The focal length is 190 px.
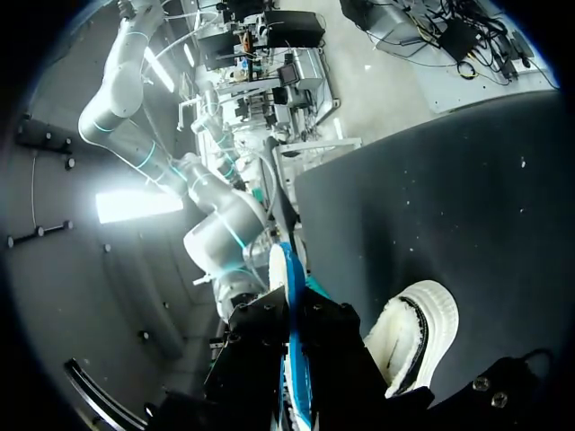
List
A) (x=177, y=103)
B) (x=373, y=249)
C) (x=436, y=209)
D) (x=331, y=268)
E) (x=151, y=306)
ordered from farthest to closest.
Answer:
(x=177, y=103)
(x=151, y=306)
(x=331, y=268)
(x=373, y=249)
(x=436, y=209)

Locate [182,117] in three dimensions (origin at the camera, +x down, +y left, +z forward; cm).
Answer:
(-108.6, 115.0, 152.3)

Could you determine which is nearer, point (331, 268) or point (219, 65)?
point (331, 268)

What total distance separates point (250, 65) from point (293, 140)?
5.280 ft

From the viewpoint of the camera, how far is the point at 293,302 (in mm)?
95

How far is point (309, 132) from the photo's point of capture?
2.316 metres

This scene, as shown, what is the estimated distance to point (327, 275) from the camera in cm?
52.8

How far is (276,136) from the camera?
3384 mm

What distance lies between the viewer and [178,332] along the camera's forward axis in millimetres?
2665

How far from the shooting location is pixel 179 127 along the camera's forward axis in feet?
5.072

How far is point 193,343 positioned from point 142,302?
134.6 centimetres

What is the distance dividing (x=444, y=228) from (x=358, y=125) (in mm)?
1459

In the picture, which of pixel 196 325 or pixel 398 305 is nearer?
pixel 398 305

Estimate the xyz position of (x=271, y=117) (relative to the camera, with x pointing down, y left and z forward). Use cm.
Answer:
(-180.4, 36.4, 294.1)

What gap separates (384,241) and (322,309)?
0.577 feet

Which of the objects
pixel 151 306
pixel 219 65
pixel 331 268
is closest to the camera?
pixel 331 268

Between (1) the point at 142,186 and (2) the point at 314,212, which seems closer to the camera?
(2) the point at 314,212

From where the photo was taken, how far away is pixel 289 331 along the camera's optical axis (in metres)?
0.083

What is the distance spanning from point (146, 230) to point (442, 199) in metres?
3.736

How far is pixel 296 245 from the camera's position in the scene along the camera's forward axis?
4.819 ft

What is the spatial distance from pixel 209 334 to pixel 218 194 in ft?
12.953

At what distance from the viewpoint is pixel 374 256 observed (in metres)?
0.259

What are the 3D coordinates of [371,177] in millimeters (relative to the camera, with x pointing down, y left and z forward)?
(-56, -101, 224)
